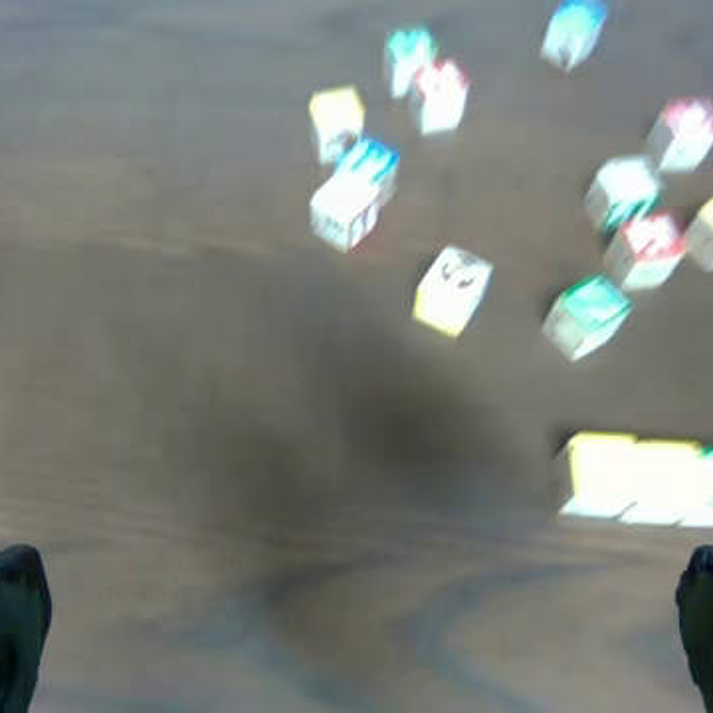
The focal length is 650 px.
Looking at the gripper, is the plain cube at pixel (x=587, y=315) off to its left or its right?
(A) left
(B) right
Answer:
(B) right
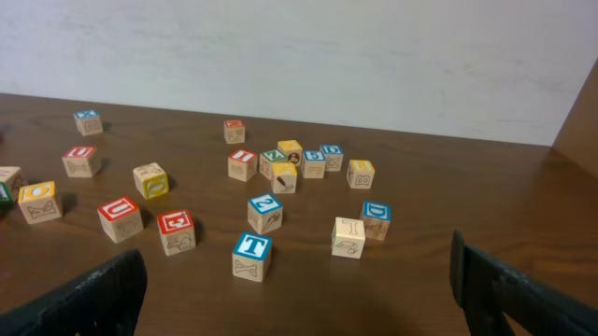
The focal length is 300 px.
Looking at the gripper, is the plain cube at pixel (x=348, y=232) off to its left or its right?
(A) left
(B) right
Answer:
(B) right
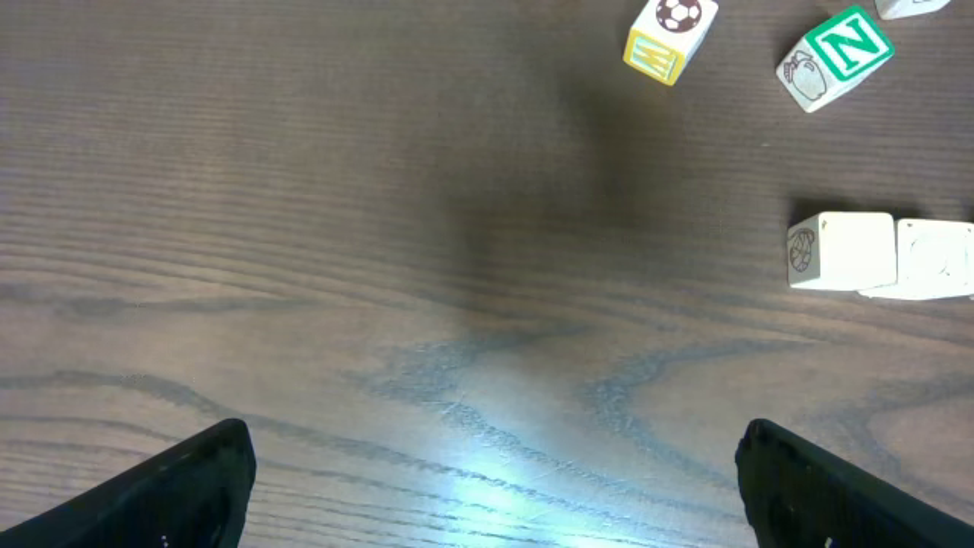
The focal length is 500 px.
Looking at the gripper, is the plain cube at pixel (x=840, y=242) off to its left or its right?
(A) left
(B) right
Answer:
(B) right
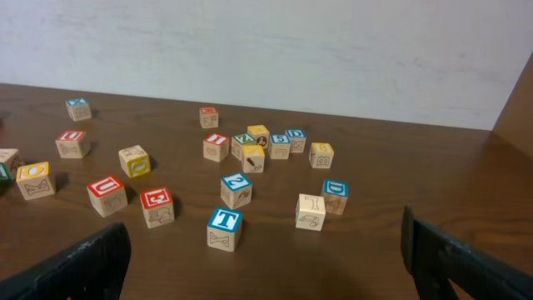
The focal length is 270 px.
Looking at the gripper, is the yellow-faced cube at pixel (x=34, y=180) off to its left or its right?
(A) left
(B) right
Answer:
(A) left
